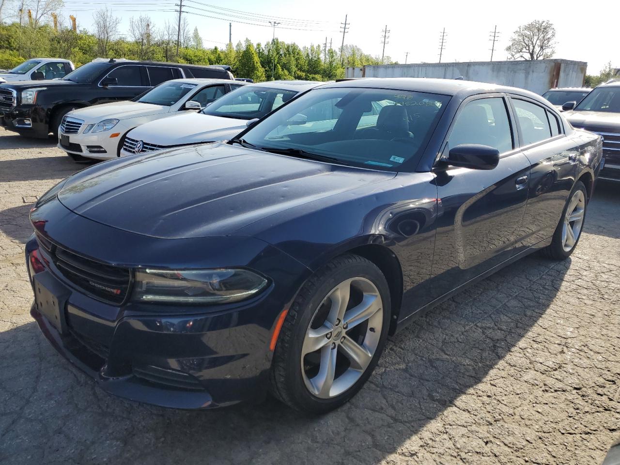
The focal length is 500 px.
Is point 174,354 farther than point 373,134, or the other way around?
point 373,134

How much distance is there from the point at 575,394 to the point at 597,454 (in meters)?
0.48

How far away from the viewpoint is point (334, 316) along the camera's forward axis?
237 centimetres

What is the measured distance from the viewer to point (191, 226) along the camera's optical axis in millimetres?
2090

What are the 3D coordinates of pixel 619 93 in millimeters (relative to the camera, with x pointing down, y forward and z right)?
(-2519, 9055, 5623)

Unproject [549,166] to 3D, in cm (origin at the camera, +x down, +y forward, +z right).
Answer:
(-52, 394, 189)

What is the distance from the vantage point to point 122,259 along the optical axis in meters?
1.95

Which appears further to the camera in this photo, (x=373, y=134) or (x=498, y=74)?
(x=498, y=74)

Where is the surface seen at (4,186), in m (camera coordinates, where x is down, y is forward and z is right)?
(-0.63, 6.80, -4.17)

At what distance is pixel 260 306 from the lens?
6.43 feet

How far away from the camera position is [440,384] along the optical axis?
277cm

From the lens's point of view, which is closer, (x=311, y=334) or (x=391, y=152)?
(x=311, y=334)

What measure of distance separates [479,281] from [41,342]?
9.91 feet

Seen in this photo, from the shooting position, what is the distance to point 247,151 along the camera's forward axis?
129 inches

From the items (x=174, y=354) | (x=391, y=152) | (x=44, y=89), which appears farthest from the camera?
(x=44, y=89)

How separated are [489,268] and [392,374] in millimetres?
1202

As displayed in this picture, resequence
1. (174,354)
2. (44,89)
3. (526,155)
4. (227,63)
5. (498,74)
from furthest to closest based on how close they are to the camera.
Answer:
1. (227,63)
2. (498,74)
3. (44,89)
4. (526,155)
5. (174,354)

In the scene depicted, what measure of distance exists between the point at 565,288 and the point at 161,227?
351 cm

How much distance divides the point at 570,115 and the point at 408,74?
26739 mm

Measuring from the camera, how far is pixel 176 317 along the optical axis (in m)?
1.90

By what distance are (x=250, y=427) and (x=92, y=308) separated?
0.91 meters

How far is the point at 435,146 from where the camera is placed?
2.95 meters

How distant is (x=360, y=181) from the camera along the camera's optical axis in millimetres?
2646
